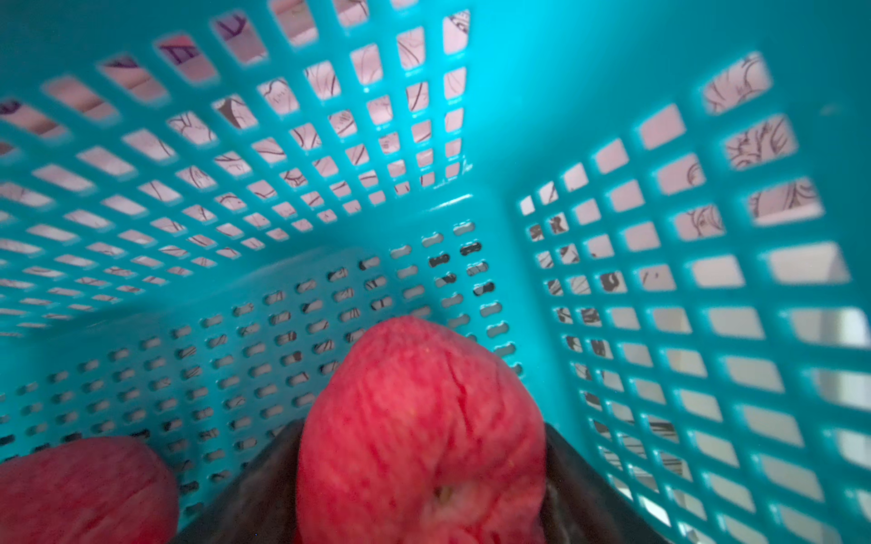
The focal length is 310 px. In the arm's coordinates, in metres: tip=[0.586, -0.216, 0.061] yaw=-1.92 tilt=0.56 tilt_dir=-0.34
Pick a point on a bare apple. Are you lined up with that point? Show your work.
Bare apple: at (420, 423)
Where the gripper would land: (421, 439)
Offset right in the picture ≈ -0.001 m
Offset up in the picture ≈ 0.017 m
Picture right, in the arm's axes = (cos(yaw), sin(yaw)) = (cos(-1.92), sin(-1.92)) = (-0.342, -0.940)
Picture up, in the arm's axes = (-sin(yaw), cos(yaw)) = (0.940, -0.342)
Move = offset right · picture right + offset up · picture up = -0.001 · (-0.342, -0.940) + 0.017 · (0.940, -0.342) = (0.016, -0.005) m
Goal = tip + move = (0.586, -0.216) + (0.016, -0.005) = (0.602, -0.221) m
Length of the move = √(0.016² + (-0.005)²) = 0.017 m
Lined up (within 0.02 m)? 0.017 < 0.02, so yes
